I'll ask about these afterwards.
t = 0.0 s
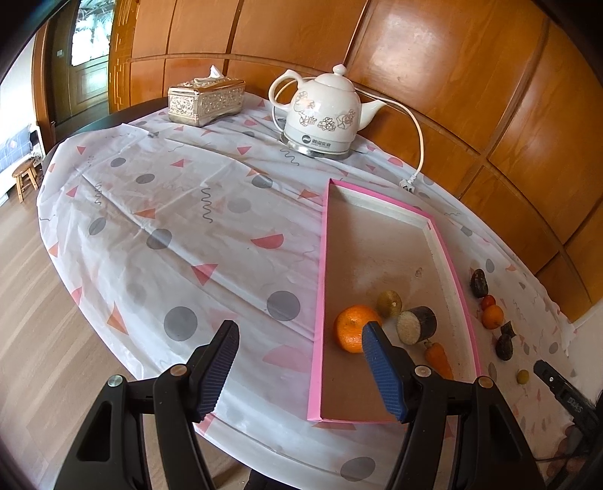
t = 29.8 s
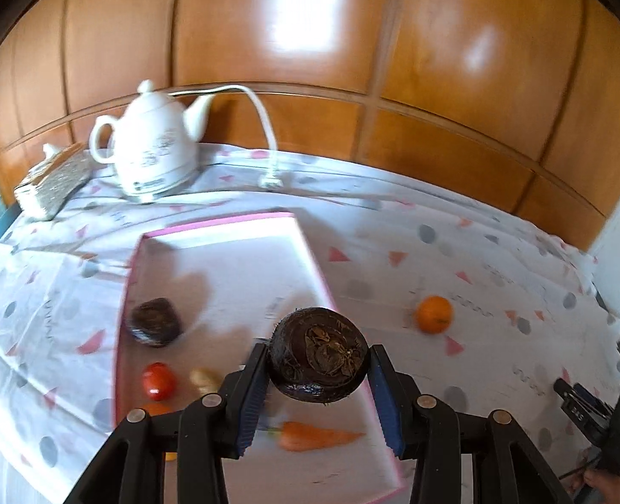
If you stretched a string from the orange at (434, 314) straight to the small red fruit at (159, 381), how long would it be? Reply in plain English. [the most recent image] Roughly 0.248 metres.
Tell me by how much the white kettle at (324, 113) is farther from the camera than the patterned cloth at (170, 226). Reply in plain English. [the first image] I'd say 0.124 metres.
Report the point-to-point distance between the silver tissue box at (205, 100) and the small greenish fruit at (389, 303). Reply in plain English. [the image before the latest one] ~0.515 metres
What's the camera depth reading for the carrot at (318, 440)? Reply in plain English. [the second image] 0.143 metres from the camera.
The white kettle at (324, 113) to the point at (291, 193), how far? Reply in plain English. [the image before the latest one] Around 0.182 metres.
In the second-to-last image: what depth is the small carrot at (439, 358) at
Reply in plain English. The depth is 0.186 metres.
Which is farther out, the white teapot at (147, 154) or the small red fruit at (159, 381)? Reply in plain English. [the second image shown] The farther one is the white teapot.
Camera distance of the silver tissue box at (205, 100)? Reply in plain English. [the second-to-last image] 0.380 metres, roughly.
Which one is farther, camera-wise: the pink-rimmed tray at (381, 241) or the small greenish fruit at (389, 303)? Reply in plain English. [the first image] The pink-rimmed tray is the more distant one.
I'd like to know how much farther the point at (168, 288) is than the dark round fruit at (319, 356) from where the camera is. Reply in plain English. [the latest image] Looks like 0.143 metres.
